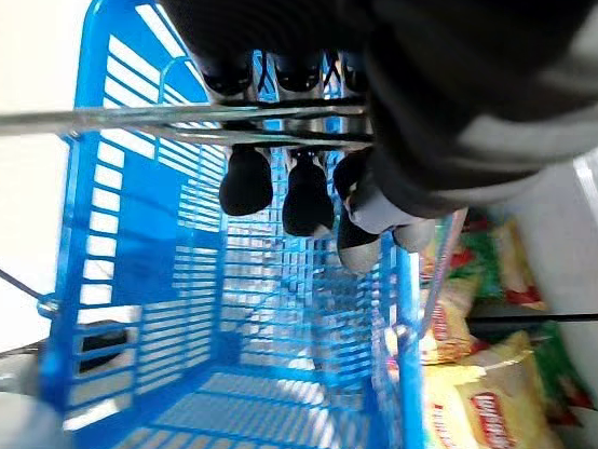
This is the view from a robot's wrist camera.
Between the point at x=28, y=122 and the point at x=361, y=41, the object deeper in the scene is the point at x=28, y=122.
The point at x=165, y=211 and the point at x=417, y=441 sit about 28 cm from each other.
Between the point at x=165, y=211 and the point at x=417, y=441, the lens is nearest to the point at x=417, y=441.
Relative to the camera, the point at x=35, y=371 is deeper than the point at x=443, y=203 by 12 cm.
The point at x=288, y=117 sits 11 cm from the camera.
